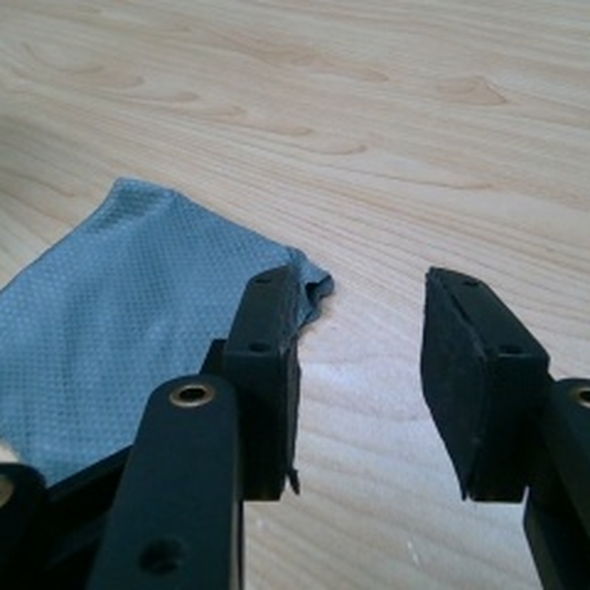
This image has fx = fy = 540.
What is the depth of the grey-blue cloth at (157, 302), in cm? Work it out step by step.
True size: about 12.3 cm
Edges: (5, 440), (242, 226)
Size in pixels = sqrt((242 - 5)^2 + (440 - 226)^2) = 319 px
Depth = focal length * true size / size in pixels = 540 * 12.3 / 319 = 20.8 cm
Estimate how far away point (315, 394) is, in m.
0.187
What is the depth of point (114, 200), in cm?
24.9
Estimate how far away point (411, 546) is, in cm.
15.3
